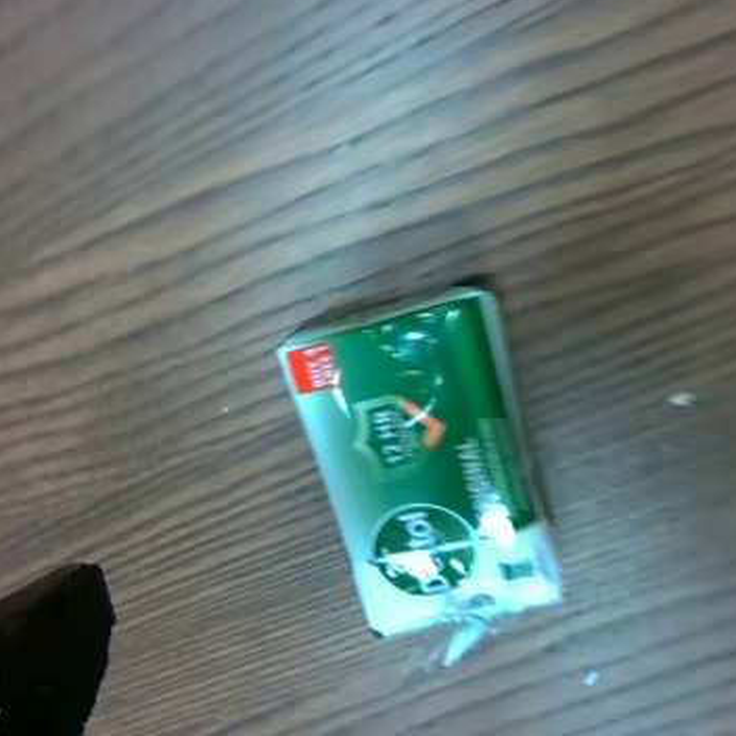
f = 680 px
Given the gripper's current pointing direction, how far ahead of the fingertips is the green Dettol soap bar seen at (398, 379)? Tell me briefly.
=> Roughly 7.5 centimeters.
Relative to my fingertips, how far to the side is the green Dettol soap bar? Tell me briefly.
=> Just about 0.6 centimeters left.
